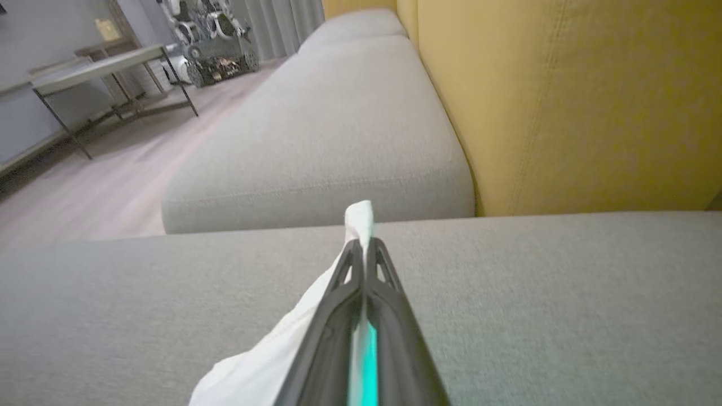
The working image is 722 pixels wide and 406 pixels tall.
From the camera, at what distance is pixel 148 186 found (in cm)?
127.6

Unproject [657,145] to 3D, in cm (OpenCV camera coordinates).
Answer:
(33.0, -9.0, 29.3)

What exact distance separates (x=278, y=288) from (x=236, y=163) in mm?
331

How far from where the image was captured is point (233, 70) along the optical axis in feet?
8.919

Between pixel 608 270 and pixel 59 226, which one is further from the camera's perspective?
pixel 59 226

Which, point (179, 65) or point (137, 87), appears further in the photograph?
point (179, 65)

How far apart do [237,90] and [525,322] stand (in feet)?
8.953

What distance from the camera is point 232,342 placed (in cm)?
20.2

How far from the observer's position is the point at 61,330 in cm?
24.0

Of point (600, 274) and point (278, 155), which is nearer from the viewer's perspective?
point (600, 274)

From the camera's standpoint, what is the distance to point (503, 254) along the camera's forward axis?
0.234 meters

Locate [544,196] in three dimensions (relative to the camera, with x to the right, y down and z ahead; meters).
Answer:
(0.241, -0.039, 0.362)

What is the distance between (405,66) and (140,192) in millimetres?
1263

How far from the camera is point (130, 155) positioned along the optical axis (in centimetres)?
162.8

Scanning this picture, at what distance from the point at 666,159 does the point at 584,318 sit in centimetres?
27.8

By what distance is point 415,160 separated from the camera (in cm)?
42.9

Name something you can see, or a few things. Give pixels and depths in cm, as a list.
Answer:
- yellow backrest (564, 101): 28.4 cm

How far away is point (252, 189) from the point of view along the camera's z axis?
0.450 meters
